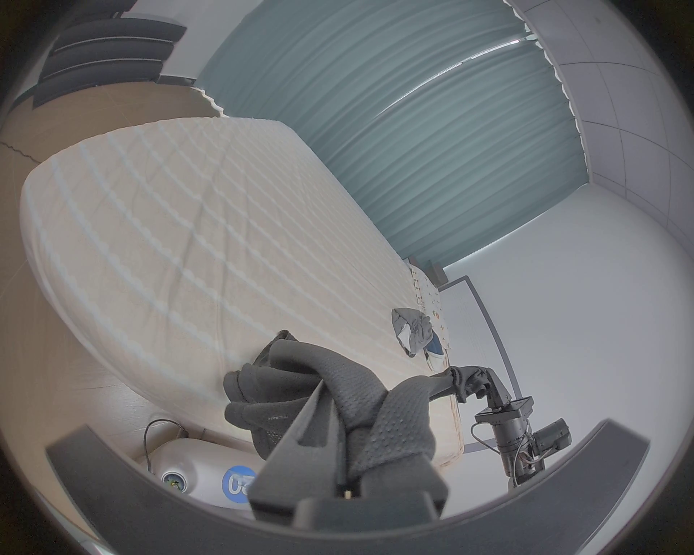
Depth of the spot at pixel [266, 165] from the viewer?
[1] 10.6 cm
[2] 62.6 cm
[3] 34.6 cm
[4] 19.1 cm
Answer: 2
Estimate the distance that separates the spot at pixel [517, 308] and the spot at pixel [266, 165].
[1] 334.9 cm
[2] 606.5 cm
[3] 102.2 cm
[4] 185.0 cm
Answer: 4
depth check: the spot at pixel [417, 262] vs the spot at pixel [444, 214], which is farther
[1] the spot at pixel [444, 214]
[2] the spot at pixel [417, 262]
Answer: 2
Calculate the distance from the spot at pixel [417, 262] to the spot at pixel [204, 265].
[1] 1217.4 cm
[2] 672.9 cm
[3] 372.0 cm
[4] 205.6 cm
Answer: 4
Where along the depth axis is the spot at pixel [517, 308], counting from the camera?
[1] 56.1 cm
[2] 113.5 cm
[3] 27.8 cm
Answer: 2
